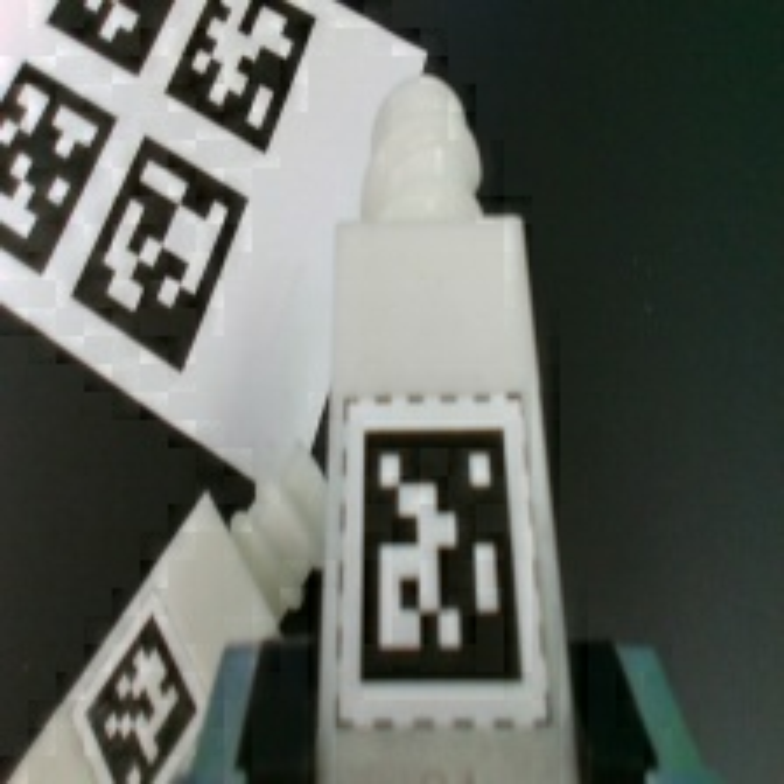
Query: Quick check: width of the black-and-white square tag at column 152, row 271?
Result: Probably around 4.5 centimetres.
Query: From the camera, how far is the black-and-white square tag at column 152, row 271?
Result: About 20.7 centimetres from the camera.
